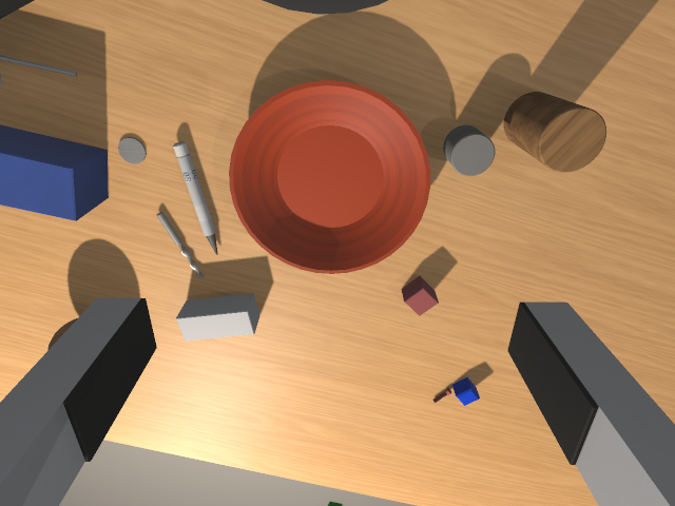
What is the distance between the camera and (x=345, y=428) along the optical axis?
0.446 metres

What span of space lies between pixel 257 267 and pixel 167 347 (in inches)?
5.07

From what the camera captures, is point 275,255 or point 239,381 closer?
point 275,255

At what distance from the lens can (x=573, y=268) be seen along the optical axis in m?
0.349

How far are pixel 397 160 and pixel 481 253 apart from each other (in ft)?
0.360

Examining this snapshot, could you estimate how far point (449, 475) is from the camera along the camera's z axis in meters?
0.480

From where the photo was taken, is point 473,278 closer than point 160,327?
Yes

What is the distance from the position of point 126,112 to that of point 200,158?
58 millimetres

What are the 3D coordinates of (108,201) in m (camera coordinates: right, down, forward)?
(-0.179, -0.040, 0.328)

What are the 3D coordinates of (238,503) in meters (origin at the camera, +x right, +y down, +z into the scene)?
(-0.421, 1.070, 1.802)

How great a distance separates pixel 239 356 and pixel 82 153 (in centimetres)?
21.7

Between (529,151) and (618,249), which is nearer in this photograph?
(529,151)

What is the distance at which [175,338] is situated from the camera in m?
0.392

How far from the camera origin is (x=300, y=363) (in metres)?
0.404

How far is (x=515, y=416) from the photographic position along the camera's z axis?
43.3 centimetres

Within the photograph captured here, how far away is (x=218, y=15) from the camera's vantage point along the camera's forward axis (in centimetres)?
26.7

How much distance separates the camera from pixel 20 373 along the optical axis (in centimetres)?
41.7
